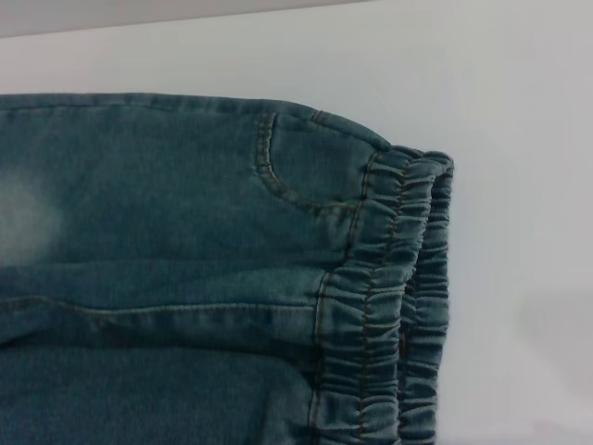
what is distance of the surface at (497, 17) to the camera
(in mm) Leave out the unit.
421
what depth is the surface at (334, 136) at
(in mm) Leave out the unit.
376
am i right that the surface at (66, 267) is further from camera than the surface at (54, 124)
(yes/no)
No.
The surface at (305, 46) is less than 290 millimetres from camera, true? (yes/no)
No.
